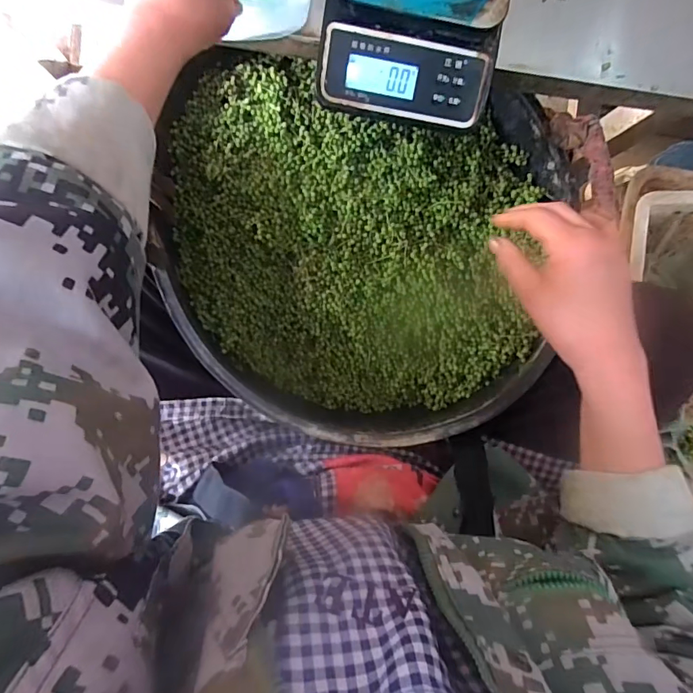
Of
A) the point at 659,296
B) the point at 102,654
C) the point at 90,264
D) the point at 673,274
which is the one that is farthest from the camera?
the point at 673,274

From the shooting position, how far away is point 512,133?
1.812ft

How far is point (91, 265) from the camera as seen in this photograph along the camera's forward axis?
0.210 m

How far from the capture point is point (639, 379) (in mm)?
307

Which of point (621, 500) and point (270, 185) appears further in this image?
point (270, 185)

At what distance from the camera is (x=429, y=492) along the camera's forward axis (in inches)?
16.23

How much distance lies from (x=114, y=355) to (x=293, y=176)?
348 millimetres

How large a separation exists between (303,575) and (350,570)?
0.077ft

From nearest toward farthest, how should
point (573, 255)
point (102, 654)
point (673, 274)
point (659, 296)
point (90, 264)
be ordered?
point (102, 654)
point (90, 264)
point (573, 255)
point (659, 296)
point (673, 274)

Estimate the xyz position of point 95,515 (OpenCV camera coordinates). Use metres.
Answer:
(-0.095, 0.064, 0.175)

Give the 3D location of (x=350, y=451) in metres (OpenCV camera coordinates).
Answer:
(0.004, 0.101, 0.440)

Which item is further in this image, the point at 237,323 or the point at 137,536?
the point at 237,323

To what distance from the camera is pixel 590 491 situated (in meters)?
0.338

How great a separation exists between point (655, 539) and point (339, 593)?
0.777ft

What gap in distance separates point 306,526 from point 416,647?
0.122m

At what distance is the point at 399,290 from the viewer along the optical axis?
0.512 metres

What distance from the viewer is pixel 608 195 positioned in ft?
1.491

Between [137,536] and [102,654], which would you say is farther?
[137,536]

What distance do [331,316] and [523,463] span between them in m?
0.250

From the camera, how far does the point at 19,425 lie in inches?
6.22

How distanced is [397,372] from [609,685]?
0.353m

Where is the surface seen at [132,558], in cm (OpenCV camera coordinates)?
(-9.1, 9.0, 19.6)

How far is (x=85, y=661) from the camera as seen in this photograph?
5.94 inches
